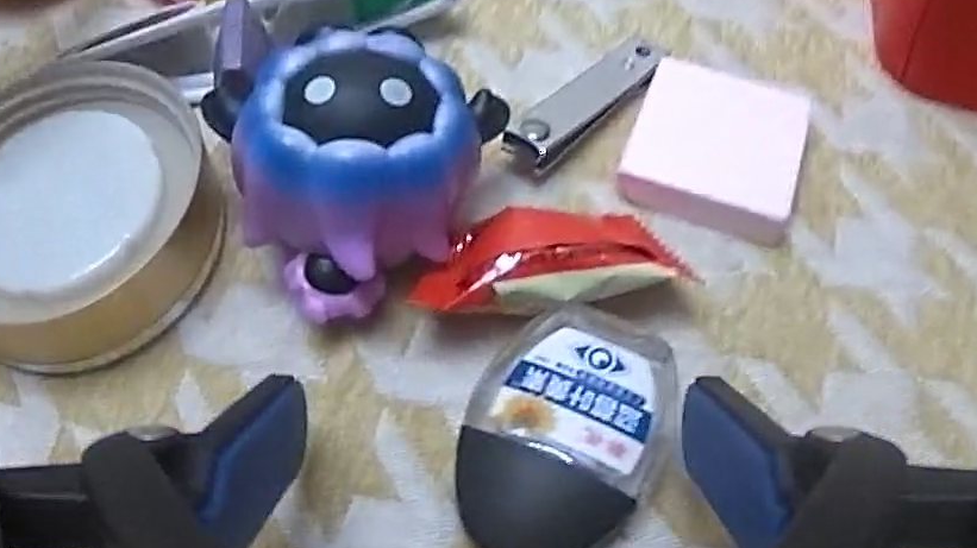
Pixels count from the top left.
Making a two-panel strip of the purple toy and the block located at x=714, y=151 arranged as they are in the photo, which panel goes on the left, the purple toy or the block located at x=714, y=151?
the purple toy
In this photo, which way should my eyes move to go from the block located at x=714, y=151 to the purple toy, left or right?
left
